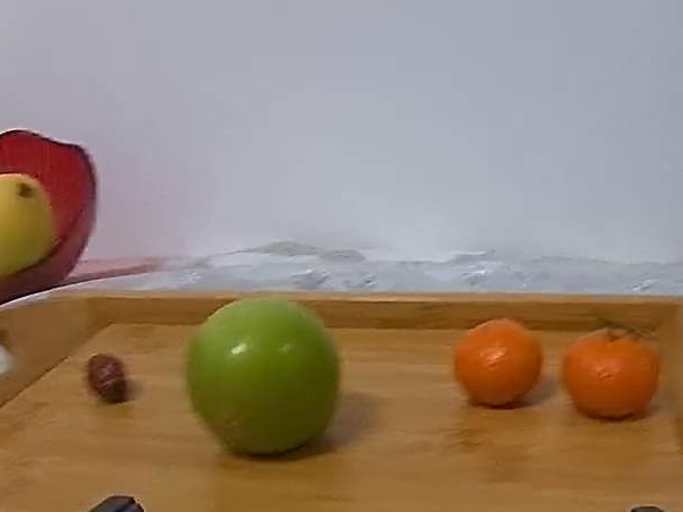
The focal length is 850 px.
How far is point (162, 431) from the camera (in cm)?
33.6
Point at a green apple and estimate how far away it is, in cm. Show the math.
Location: (261, 368)
Edge pixels: (262, 297), (262, 454)
Apparent size = 454 - 297 = 157 px
Actual size: about 5.7 cm
Depth = focal length * actual size / apparent size = 850 * 5.7 / 157 = 30.9 cm
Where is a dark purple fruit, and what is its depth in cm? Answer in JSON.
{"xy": [110, 384], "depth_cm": 35.9}
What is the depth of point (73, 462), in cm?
31.3
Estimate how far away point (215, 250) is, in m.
0.773
